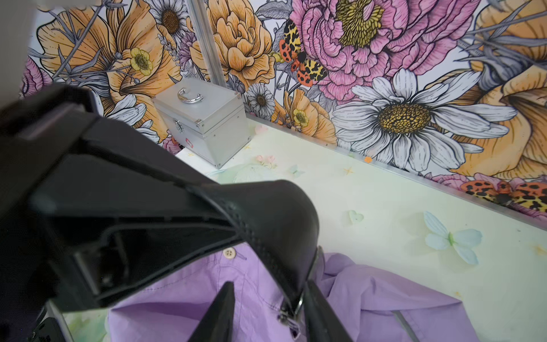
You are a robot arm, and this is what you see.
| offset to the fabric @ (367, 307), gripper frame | 16.6 cm right, 23.8 cm down and 13.8 cm forward |
